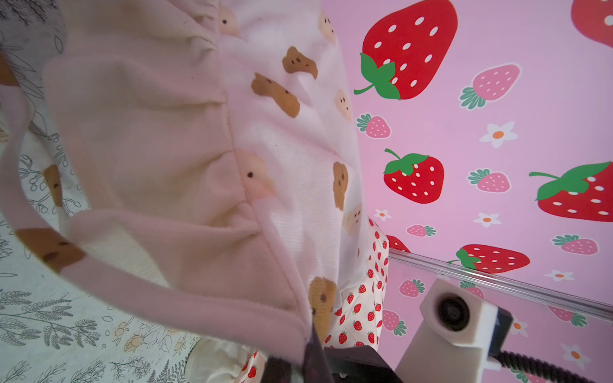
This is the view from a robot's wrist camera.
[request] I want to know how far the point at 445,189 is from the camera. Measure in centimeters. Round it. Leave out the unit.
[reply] 66
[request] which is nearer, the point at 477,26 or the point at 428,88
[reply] point at 477,26
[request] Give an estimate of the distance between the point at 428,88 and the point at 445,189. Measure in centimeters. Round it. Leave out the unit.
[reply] 29
